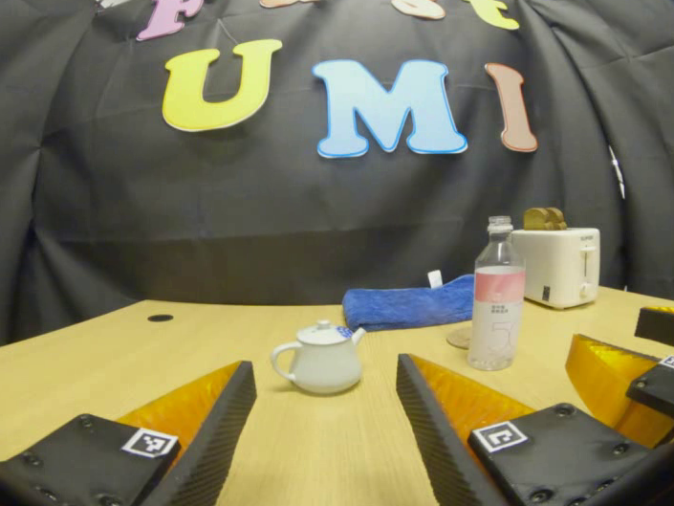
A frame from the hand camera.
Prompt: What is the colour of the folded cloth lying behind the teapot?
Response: Blue

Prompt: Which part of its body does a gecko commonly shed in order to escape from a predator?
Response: A gecko commonly sheds its tail in order to escape from a predator.

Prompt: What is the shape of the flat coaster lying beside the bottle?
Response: Round

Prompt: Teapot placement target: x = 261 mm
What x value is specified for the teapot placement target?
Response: The specified x value for the teapot placement target is 261 mm.

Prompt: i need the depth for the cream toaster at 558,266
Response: approx. 0.495 m

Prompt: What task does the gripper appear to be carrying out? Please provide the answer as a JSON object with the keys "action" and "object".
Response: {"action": "approaching, apparently to grasp", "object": "teapot"}

